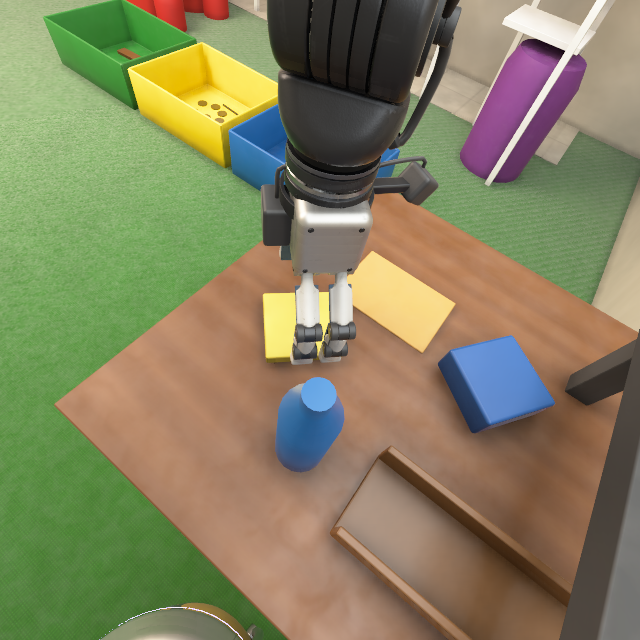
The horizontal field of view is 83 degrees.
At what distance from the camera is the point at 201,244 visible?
1495 mm

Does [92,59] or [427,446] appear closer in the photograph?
[427,446]

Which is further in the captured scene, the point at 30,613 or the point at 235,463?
the point at 30,613

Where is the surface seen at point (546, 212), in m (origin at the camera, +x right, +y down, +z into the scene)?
(1.205, -0.572, 1.911)

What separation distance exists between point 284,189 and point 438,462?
1.027 ft

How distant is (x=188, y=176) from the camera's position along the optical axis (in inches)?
66.92

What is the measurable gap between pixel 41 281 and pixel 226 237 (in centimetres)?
68.9

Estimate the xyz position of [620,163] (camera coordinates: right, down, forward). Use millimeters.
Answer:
(1903, -991, 2273)

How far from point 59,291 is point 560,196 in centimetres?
246.0

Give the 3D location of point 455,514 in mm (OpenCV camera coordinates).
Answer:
(127, 182, 337)

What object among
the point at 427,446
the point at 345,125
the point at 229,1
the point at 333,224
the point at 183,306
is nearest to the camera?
the point at 345,125

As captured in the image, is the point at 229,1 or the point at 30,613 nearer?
the point at 30,613

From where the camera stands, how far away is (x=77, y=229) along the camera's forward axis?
145.3 cm

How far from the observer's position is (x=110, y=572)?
2.972 feet

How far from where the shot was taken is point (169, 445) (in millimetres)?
355

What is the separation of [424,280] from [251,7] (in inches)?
130.93

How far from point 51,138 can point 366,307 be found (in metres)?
2.020

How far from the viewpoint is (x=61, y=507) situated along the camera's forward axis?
37.93 inches

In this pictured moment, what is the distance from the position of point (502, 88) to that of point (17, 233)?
2207mm

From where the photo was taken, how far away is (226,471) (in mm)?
350

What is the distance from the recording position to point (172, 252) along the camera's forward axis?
1454 mm

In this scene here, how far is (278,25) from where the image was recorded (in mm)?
159

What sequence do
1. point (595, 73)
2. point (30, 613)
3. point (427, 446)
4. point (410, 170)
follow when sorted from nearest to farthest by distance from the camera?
point (410, 170), point (427, 446), point (30, 613), point (595, 73)
